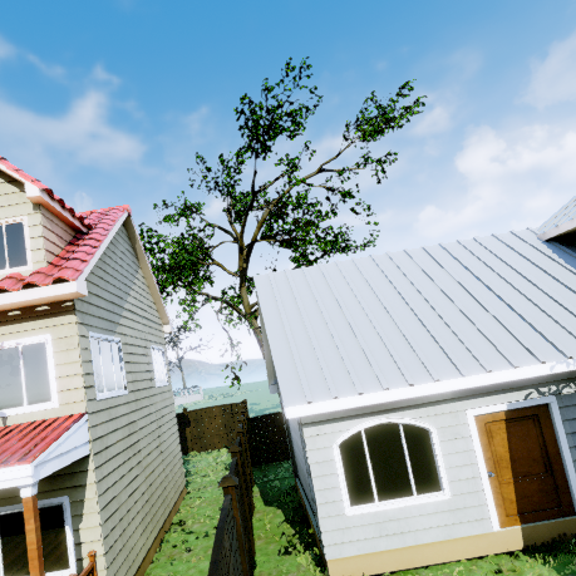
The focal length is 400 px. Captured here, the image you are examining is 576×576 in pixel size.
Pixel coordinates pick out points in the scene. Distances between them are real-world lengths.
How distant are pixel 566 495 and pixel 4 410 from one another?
10.7 m

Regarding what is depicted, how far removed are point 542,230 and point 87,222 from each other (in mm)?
11747

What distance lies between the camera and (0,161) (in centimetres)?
750

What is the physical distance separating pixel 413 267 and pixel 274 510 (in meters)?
7.86

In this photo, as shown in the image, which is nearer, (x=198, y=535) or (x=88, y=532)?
(x=88, y=532)

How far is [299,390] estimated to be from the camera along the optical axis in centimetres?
757

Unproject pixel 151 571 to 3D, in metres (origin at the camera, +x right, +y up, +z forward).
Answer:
(-3.13, -6.50, 8.42)

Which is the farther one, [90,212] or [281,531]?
[90,212]

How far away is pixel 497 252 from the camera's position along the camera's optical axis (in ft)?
36.6

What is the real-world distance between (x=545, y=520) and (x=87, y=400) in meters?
8.89

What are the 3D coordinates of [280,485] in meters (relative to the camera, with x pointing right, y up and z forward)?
(-0.30, -6.90, 13.56)

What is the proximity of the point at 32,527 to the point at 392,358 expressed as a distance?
6686 mm

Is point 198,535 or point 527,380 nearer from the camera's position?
point 527,380

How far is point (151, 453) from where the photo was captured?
10.5 meters

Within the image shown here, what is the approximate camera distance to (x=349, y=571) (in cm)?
725

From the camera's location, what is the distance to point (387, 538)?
292 inches

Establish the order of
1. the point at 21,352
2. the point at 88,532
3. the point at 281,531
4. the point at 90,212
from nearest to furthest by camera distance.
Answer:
1. the point at 88,532
2. the point at 21,352
3. the point at 281,531
4. the point at 90,212

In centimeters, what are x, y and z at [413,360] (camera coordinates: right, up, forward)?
(240, -146, 809)

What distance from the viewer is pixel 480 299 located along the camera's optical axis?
9538 millimetres

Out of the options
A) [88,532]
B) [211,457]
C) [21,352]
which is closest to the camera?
[88,532]

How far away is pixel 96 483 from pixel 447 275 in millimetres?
9164

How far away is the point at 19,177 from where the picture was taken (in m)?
7.43

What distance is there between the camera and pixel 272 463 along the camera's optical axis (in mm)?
16626
